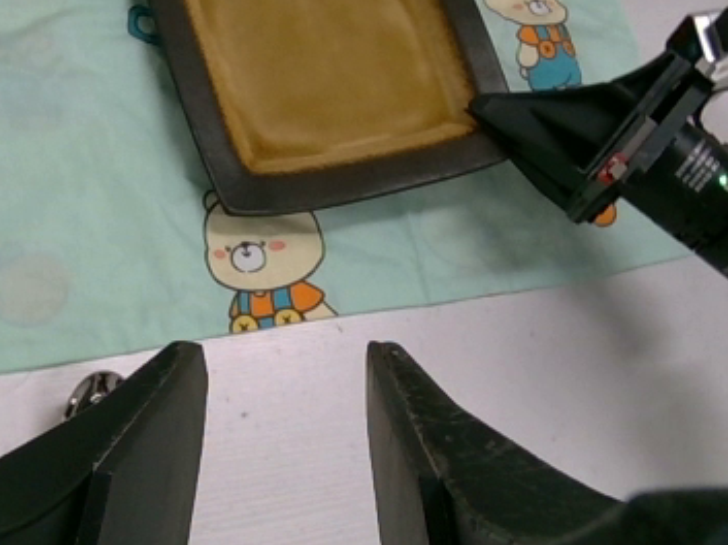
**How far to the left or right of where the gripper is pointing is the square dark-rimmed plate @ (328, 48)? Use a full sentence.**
With respect to the gripper tips, the lateral displacement of the square dark-rimmed plate @ (328, 48) is 1.6 centimeters right.

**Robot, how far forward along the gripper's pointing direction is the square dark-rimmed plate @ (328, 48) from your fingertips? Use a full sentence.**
Along the tool axis, the square dark-rimmed plate @ (328, 48) sits beyond the tool tip by 32.4 centimeters.

